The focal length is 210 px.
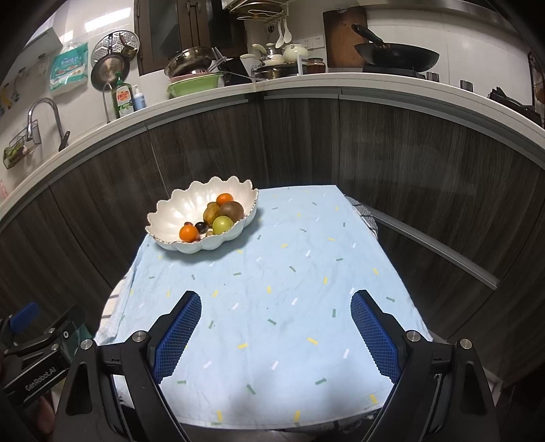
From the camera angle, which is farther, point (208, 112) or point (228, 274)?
point (208, 112)

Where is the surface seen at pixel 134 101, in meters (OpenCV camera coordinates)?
(-0.713, -0.679, 0.721)

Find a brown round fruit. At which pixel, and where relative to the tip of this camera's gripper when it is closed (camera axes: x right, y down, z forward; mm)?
(232, 209), offset (-97, -94, 339)

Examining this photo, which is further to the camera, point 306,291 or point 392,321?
point 306,291

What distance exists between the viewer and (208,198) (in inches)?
22.77

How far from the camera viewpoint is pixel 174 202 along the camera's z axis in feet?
1.76

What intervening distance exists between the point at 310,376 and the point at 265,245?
0.910 ft

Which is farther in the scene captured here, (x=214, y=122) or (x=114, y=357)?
(x=214, y=122)

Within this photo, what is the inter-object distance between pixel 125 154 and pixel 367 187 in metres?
0.75

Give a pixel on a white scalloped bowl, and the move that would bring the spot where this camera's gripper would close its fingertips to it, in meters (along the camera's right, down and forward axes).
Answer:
(177,211), offset (-0.272, -0.102, 0.408)

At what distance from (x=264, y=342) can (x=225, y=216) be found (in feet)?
0.92

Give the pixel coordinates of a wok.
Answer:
(395, 54)

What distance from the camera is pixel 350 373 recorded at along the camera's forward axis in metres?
0.22

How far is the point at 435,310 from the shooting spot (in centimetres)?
50.7

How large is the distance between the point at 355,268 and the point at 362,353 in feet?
0.52

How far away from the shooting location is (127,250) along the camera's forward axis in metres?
0.64

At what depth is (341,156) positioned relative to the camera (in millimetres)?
573

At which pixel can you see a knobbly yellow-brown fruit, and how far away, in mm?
(211,213), 475 mm

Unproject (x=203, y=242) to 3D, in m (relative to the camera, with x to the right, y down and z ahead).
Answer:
(-0.134, 0.015, 0.378)

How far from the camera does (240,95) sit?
66.1 cm

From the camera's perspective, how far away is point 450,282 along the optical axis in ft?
1.42

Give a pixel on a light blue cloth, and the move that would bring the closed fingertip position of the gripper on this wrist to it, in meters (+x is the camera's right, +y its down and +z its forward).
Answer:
[273, 289], offset (-0.005, 0.056, 0.219)
